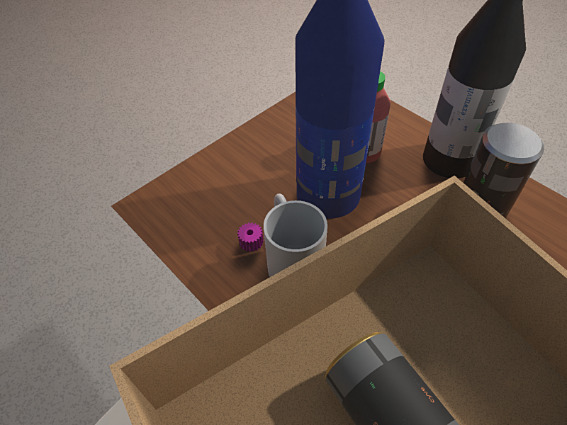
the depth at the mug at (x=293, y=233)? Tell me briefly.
About 56.2 cm from the camera.
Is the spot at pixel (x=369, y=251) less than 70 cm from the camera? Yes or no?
Yes.
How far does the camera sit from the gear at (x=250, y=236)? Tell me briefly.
Maybe 57.1 cm.
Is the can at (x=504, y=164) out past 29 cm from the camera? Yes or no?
Yes.
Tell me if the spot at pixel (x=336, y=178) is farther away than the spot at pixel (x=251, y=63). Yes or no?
No.
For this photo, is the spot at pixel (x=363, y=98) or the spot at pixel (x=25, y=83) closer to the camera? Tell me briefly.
The spot at pixel (x=363, y=98) is closer.
